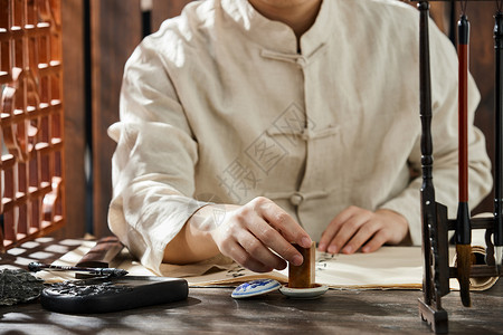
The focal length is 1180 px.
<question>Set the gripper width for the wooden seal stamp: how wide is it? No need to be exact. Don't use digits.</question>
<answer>Three centimetres</answer>
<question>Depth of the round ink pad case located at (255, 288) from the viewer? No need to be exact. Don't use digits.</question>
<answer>One hundred twenty centimetres</answer>
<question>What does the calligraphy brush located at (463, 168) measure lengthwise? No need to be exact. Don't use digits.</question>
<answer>Twenty-eight centimetres</answer>
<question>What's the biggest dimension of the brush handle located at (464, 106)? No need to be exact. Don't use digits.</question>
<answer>Seventeen centimetres</answer>
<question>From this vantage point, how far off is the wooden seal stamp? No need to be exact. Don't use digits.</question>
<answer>One hundred twenty centimetres</answer>
